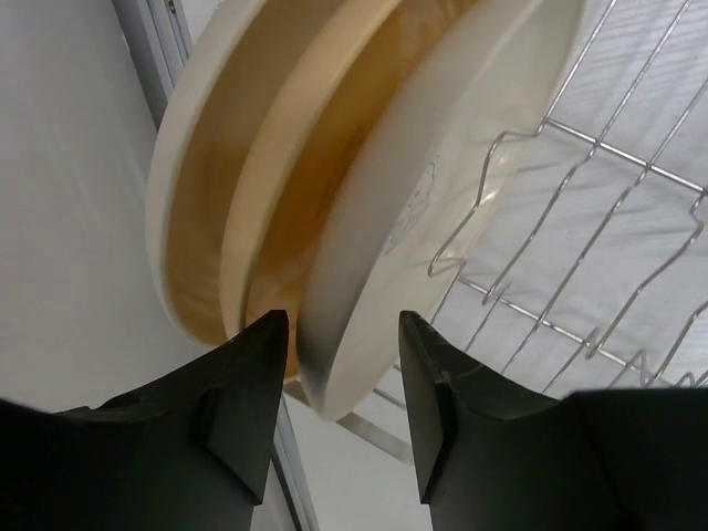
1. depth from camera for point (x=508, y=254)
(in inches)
Roughly 11.5 inches.
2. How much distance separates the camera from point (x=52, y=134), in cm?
Roughly 32.1 centimetres.
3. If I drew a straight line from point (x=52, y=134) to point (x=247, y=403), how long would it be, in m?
Roughly 0.329 metres.
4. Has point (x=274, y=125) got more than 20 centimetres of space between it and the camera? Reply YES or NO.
NO.
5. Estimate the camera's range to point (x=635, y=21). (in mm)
Roughly 230 millimetres.
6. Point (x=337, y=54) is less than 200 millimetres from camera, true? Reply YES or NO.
YES.
